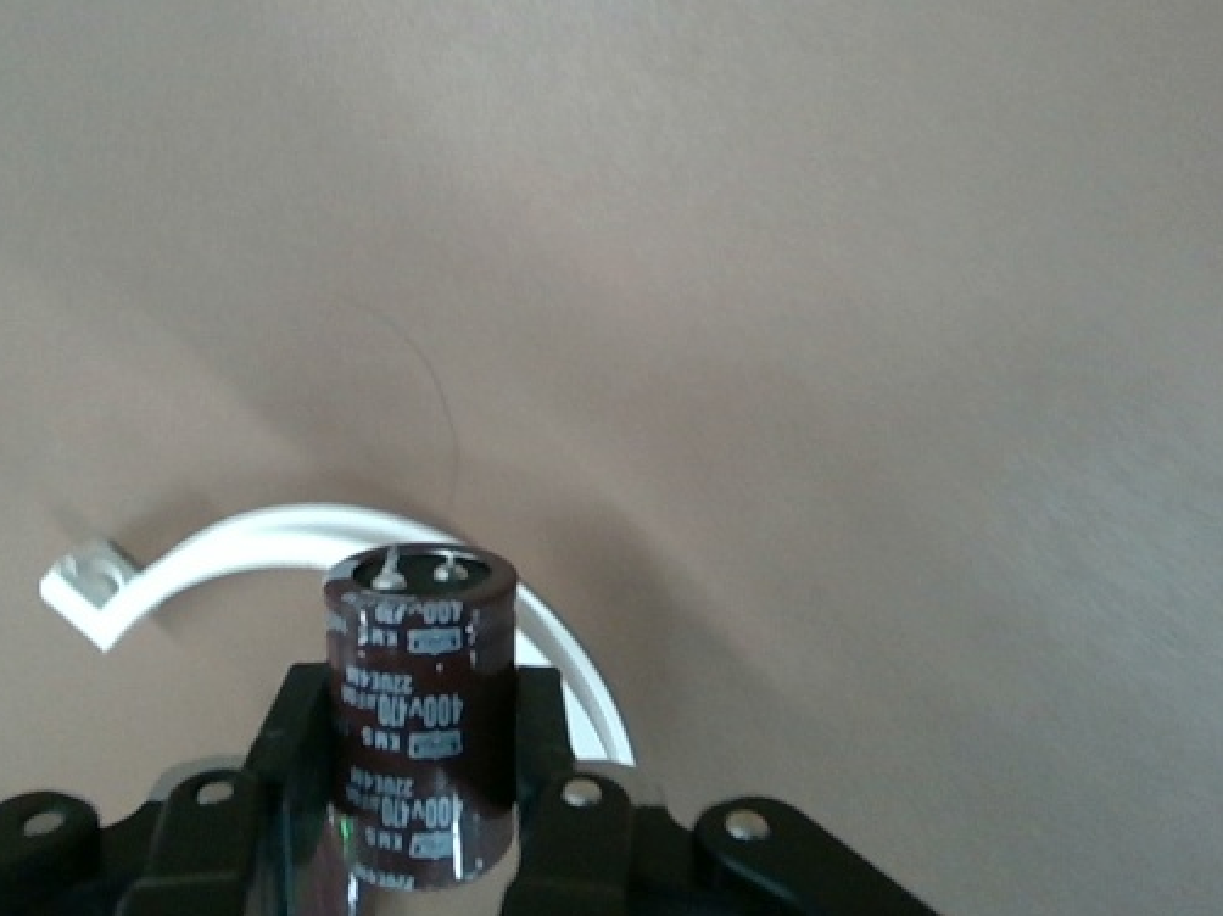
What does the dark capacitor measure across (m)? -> 0.029
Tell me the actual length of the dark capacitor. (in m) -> 0.053
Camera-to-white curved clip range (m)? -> 0.238
